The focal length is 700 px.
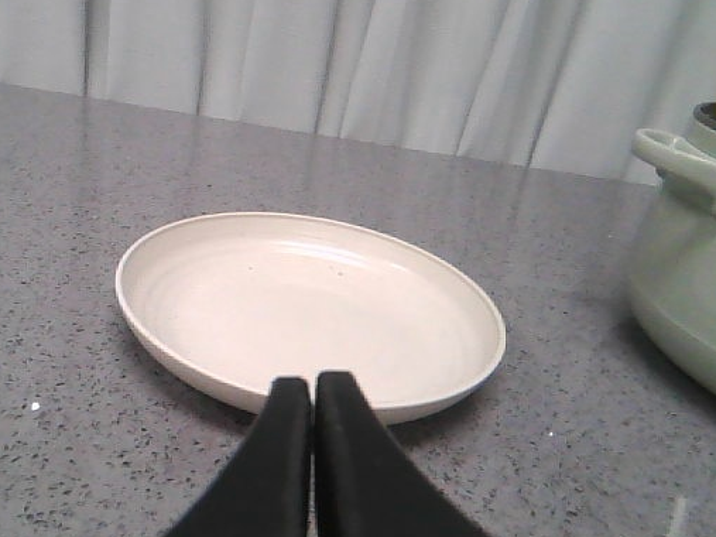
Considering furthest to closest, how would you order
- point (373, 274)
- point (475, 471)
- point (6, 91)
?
point (6, 91)
point (373, 274)
point (475, 471)

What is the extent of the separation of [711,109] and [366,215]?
24.2 cm

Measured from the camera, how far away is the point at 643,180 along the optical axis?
32.26 inches

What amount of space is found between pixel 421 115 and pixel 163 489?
1.943ft

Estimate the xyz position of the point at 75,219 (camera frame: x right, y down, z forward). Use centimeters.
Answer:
(-18.4, -3.2, 44.6)

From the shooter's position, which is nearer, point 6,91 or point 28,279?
point 28,279

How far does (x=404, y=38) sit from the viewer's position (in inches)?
28.35

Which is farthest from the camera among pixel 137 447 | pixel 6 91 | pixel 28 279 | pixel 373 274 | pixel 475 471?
pixel 6 91

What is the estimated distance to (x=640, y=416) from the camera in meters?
0.363

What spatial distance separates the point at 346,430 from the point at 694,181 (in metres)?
0.312

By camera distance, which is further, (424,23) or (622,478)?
(424,23)

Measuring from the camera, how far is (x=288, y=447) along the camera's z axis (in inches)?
3.61

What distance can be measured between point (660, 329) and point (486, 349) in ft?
0.359

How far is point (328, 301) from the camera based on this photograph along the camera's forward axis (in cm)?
39.1

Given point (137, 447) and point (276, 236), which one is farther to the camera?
point (276, 236)

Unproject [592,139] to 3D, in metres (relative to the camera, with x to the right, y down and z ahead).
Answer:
(0.254, -0.141, 0.782)

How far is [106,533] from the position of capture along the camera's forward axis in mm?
231

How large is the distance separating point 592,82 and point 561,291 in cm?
35.8

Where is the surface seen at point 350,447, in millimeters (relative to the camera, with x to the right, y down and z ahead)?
(-1, 23, 92)

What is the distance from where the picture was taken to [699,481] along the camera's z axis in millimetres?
324

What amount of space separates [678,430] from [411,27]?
1.629 ft

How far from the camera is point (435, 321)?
38.4cm

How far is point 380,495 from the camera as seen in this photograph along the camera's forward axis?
0.081m
